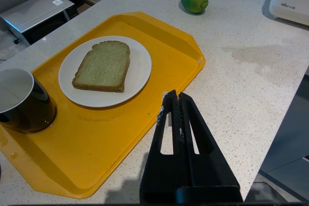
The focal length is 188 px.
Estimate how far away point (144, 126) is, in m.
0.355
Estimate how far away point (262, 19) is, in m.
0.525
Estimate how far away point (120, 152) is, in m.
0.331
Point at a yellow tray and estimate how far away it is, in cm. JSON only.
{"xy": [97, 137], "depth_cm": 34.6}
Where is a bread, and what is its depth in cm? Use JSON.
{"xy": [103, 67], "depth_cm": 39.7}
